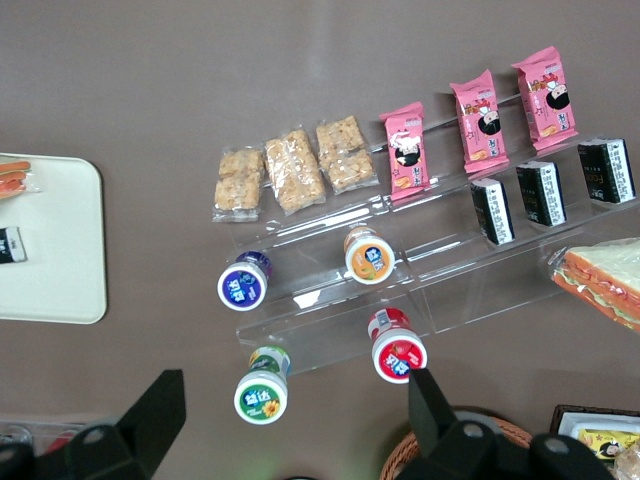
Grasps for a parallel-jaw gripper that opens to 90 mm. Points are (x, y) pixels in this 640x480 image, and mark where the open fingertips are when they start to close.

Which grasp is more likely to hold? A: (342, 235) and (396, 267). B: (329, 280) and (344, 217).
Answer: A

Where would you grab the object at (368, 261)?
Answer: [[339, 267], [395, 242]]

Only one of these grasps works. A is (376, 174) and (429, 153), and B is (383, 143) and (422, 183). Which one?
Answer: A

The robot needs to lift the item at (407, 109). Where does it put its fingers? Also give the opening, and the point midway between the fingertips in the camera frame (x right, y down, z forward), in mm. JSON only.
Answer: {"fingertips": [[379, 170], [427, 153]], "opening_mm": 71, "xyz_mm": [112, -112, 546]}

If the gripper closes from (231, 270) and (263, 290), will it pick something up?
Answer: No

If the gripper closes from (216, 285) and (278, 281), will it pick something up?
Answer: Yes

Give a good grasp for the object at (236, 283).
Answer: [[221, 262], [273, 297]]

